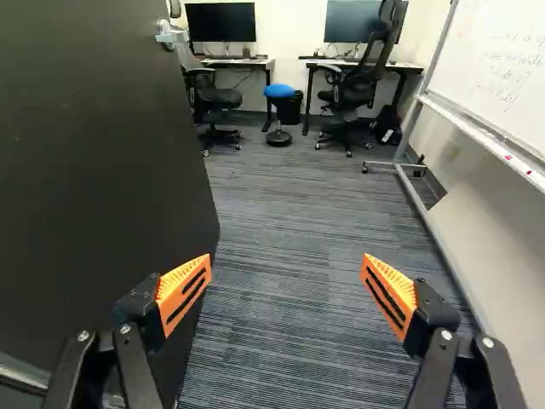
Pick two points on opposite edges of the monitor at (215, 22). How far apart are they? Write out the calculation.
Actual size ≈ 79.4 cm
Edges: (188, 22), (255, 22)
Apparent size = 255 - 188 = 67 px
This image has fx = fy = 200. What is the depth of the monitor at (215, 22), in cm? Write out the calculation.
Depth = focal length × actual size / apparent size = 200 × 79.4 / 67 = 237.0 cm
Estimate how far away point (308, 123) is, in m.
2.968
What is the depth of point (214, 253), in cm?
120.2
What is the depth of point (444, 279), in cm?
112.6
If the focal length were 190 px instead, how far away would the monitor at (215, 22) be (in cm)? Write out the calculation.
Depth = focal length × actual size / apparent size = 190 × 79.4 / 67 = 225.2 cm
